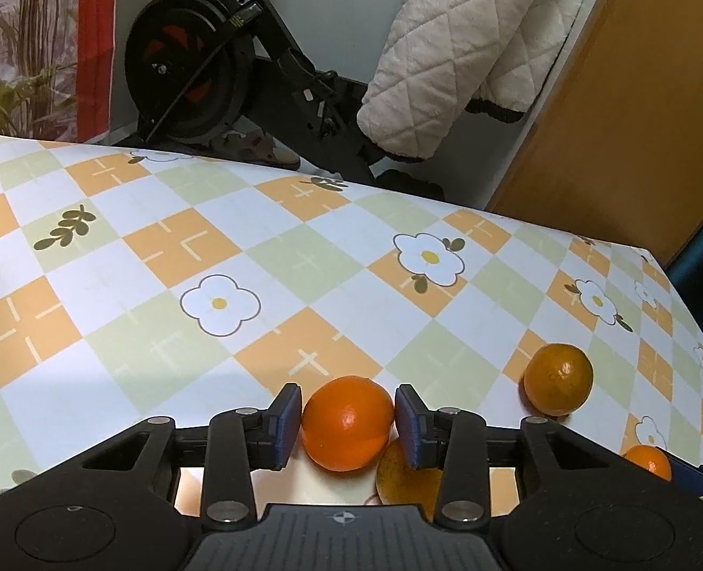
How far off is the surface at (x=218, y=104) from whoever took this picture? roughly 0.957 metres
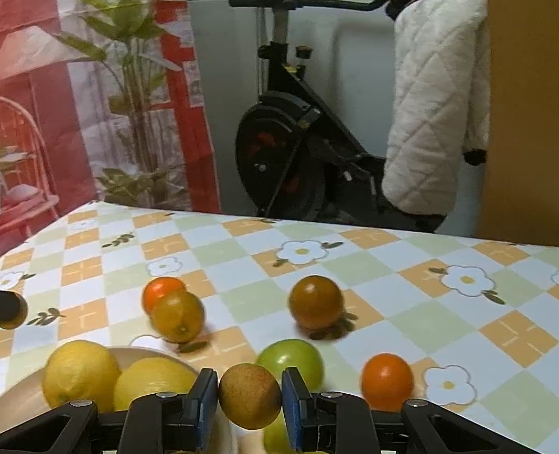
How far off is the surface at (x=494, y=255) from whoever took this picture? roughly 0.392 metres
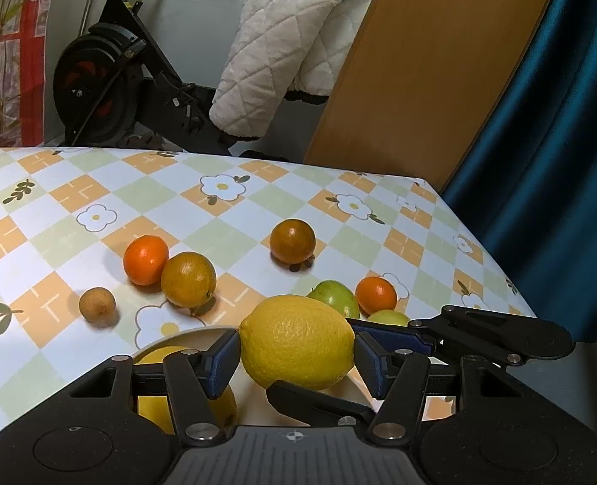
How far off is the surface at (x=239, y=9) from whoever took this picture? roughly 0.943 metres
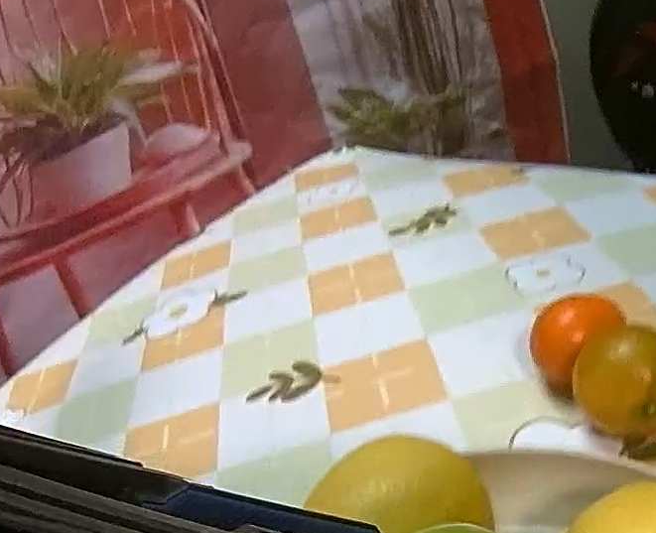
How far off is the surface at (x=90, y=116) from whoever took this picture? roughly 0.946 metres
